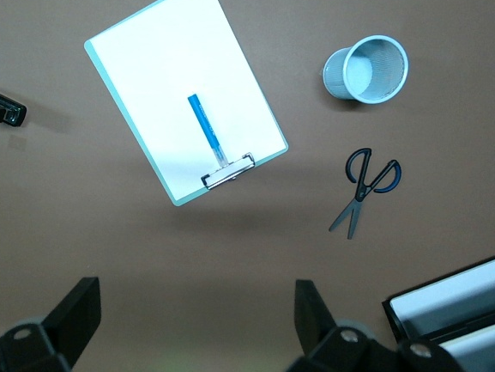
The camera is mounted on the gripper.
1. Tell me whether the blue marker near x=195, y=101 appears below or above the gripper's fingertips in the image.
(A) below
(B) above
(B) above
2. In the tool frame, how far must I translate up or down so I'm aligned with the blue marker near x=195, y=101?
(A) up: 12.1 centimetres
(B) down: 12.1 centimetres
(A) up: 12.1 centimetres
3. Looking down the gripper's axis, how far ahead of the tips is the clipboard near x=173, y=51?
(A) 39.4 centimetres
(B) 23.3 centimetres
(A) 39.4 centimetres
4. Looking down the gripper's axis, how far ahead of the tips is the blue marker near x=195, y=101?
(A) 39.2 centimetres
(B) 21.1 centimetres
(A) 39.2 centimetres
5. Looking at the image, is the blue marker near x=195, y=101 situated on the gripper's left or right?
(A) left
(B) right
(A) left
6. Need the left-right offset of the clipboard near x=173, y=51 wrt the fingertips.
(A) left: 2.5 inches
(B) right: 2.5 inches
(A) left: 2.5 inches
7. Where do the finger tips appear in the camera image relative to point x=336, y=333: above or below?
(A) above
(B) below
(A) above
